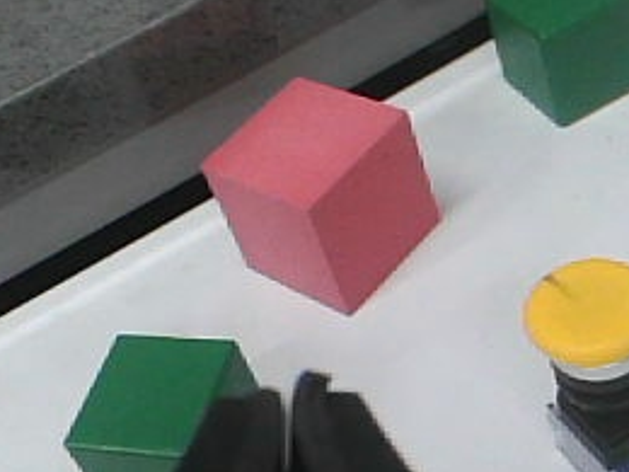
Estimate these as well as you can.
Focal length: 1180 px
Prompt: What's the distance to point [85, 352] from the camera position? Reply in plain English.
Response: The depth of point [85, 352] is 49.9 cm.

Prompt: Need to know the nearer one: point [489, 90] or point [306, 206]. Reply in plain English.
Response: Of the two, point [489, 90] and point [306, 206], the one nearest the camera is point [306, 206].

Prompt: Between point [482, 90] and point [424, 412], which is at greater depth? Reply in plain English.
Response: Of point [482, 90] and point [424, 412], the more distant from the viewpoint is point [482, 90].

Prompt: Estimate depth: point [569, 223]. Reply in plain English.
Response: The z-distance from the camera to point [569, 223] is 46.9 cm.

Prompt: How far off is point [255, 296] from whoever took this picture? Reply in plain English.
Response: The depth of point [255, 296] is 49.4 cm.

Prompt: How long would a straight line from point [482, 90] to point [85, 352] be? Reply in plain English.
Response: A straight line from point [482, 90] to point [85, 352] would be 21.4 cm long.

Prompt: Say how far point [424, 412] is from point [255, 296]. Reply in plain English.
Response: In the real scene, point [424, 412] and point [255, 296] are separated by 10.0 cm, point to point.

